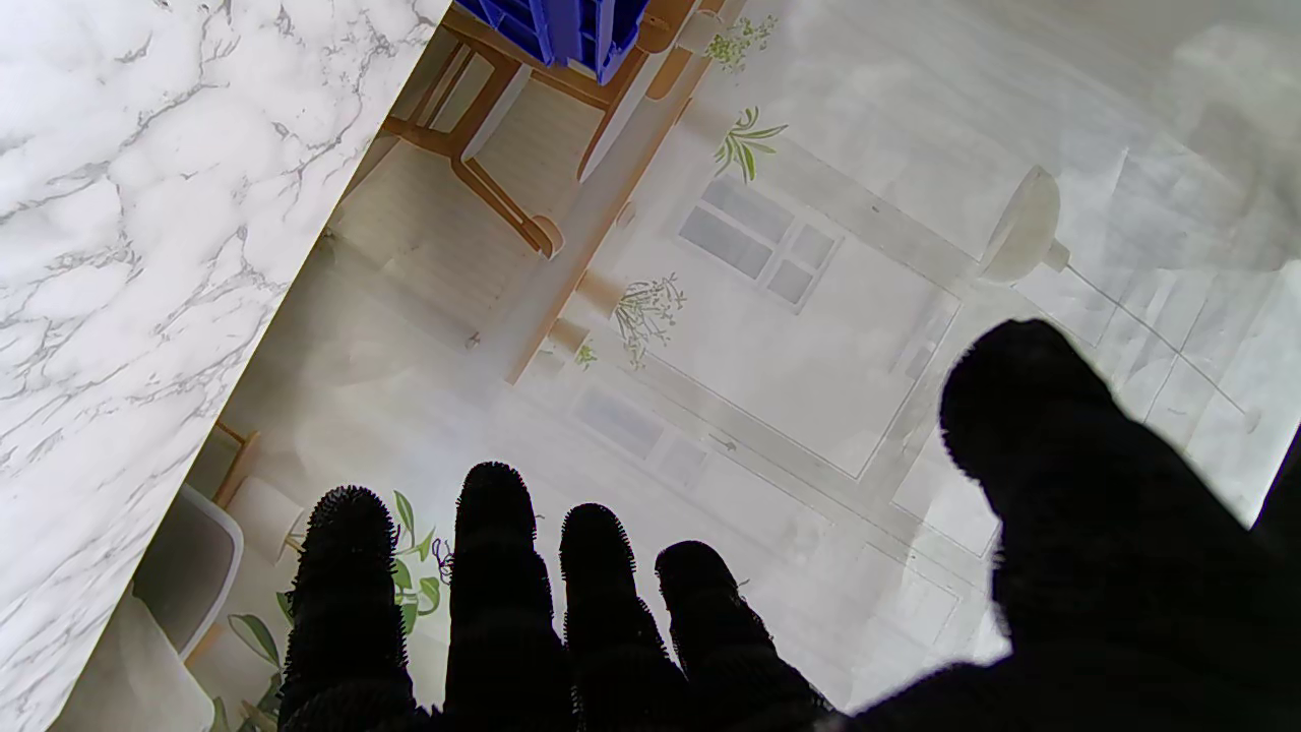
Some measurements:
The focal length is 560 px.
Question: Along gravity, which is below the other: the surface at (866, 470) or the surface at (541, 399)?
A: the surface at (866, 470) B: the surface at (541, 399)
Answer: B

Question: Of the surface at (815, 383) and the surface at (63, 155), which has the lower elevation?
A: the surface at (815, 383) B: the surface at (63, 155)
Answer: B

